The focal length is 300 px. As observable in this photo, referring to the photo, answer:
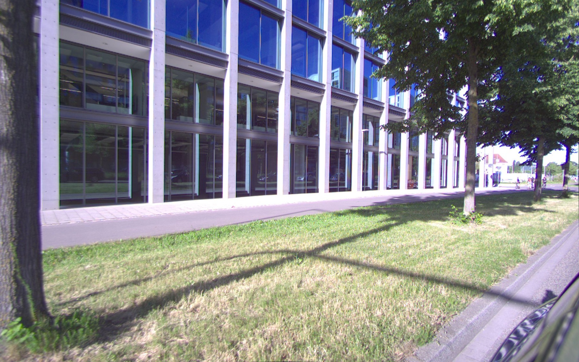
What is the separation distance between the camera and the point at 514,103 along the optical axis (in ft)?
50.3

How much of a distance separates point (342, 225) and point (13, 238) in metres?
7.74

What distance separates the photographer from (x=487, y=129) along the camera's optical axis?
1826cm

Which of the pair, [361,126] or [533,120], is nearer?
[533,120]

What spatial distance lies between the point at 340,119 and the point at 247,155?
8.57 meters

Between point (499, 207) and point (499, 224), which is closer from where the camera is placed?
point (499, 224)

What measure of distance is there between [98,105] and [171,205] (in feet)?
19.7

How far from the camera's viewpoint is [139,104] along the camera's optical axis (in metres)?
16.0

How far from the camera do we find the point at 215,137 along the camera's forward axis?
56.4 feet

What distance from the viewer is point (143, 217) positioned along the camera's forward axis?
9.54m

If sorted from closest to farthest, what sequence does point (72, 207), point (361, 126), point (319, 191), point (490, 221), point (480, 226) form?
point (480, 226)
point (490, 221)
point (72, 207)
point (319, 191)
point (361, 126)

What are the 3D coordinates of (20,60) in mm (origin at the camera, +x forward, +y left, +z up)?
(2088, 1850, 787)

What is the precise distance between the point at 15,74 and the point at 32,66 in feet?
0.42

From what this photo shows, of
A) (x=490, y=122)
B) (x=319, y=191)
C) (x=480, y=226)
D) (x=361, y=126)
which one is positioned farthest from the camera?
(x=361, y=126)

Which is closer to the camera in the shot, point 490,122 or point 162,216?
point 162,216

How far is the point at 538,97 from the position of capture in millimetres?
14215

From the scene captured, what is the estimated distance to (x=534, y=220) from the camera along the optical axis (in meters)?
8.98

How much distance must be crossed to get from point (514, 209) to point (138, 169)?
693 inches

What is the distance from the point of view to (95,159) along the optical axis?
13382mm

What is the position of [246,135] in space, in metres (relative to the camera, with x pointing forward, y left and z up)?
(18.34, 2.41, 2.47)

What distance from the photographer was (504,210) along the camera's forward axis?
11540 millimetres

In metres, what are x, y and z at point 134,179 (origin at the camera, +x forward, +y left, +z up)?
(15.86, 8.04, -0.09)

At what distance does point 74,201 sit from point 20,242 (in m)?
8.69
